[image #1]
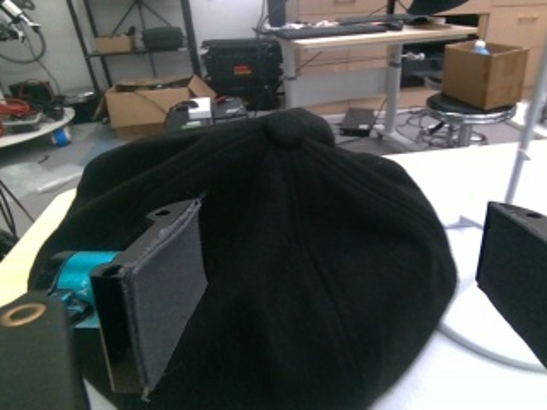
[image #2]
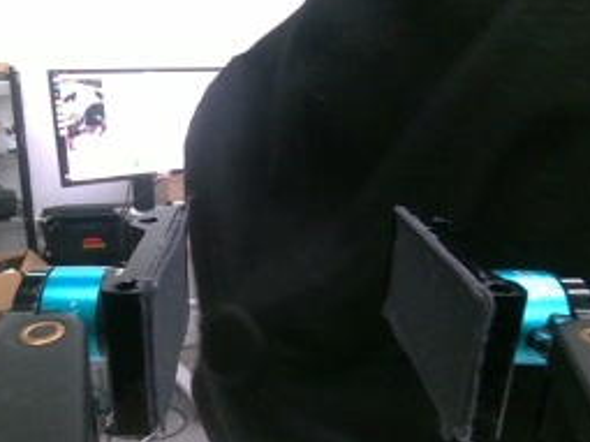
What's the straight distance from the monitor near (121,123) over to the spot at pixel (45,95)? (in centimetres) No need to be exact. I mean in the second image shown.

The actual distance between the monitor near (121,123) and the spot at pixel (45,95) is close to 135 centimetres.

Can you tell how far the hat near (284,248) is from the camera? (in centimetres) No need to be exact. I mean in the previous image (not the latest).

The hat near (284,248) lies at roughly 16 centimetres from the camera.

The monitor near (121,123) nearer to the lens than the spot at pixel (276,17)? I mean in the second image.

yep

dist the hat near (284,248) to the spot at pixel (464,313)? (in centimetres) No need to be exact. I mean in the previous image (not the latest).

The direct distance between the hat near (284,248) and the spot at pixel (464,313) works out to 13 centimetres.

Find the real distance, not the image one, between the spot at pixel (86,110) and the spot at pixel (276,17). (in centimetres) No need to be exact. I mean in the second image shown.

Taking depth into account, the spot at pixel (86,110) and the spot at pixel (276,17) are 187 centimetres apart.

